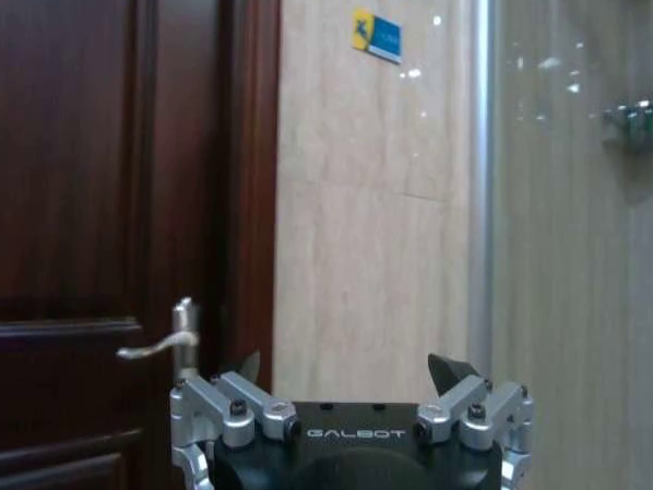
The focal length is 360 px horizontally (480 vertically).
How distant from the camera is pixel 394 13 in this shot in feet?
2.45

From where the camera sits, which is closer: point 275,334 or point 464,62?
point 275,334

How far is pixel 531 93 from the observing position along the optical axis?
933 millimetres

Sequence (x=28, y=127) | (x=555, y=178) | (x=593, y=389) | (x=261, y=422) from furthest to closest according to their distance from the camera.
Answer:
(x=593, y=389), (x=555, y=178), (x=28, y=127), (x=261, y=422)

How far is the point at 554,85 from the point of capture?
0.98m

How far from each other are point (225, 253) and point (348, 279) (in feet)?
0.74

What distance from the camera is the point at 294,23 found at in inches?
25.04

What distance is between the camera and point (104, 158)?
57.3 centimetres

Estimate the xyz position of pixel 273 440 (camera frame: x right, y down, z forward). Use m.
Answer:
(-0.019, 0.053, 0.129)

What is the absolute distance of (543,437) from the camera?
3.078 ft

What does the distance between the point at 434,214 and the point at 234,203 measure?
1.425 ft

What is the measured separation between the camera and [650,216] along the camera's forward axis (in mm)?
1145

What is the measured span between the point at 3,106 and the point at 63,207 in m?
0.13

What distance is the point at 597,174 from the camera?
1.08 m

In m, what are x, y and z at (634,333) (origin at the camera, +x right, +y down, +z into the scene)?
(1.012, 0.218, 1.161)

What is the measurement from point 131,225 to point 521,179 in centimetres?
89.3

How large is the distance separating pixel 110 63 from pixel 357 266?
0.49m

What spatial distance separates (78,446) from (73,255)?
0.722 feet

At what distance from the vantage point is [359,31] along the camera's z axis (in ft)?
2.31

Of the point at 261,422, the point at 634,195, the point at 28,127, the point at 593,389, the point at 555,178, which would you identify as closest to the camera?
the point at 261,422

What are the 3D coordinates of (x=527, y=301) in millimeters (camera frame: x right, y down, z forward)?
(524, 110, 921)

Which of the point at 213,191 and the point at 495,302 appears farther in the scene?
the point at 495,302

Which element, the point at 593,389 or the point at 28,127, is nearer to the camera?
the point at 28,127
